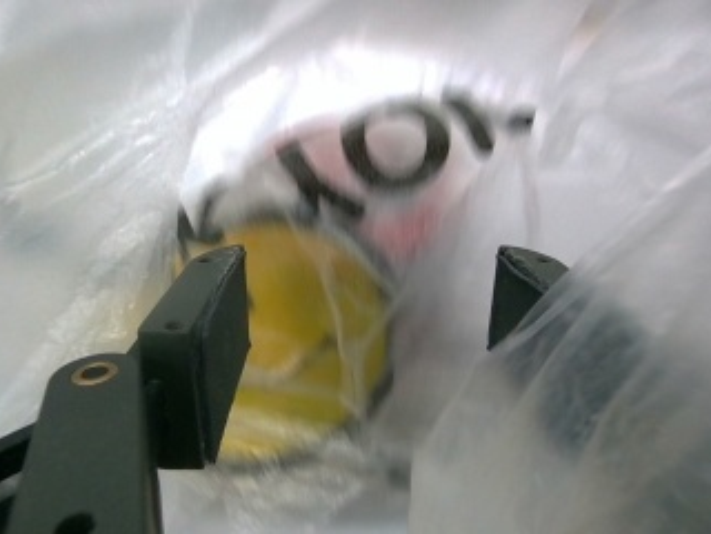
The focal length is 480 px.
- What distance separates the spot at pixel (127, 386) from the camera? Use cm.
- 6.5 centimeters
- Could you check which is nearer to the camera, the spot at pixel (54, 363) or the spot at pixel (183, 301)?
- the spot at pixel (183, 301)
- Of the spot at pixel (65, 488) and the spot at pixel (176, 430), which lies nearer to the camera?
- the spot at pixel (65, 488)
- Of the spot at pixel (23, 408) and the spot at pixel (116, 379), which is a longer way from the camera?
- the spot at pixel (23, 408)
- Can you estimate how far the spot at pixel (127, 386) is from the spot at pixel (176, 430)? Use cm.
- 1.3 centimeters
- How far would I have to move to get from the spot at pixel (65, 488) to the spot at pixel (183, 301) in a straight line? Use cm.
- 3.8 centimeters
- how far between the spot at pixel (54, 363) and the spot at pixel (116, 379)
Use cm.
- 14.7 centimeters
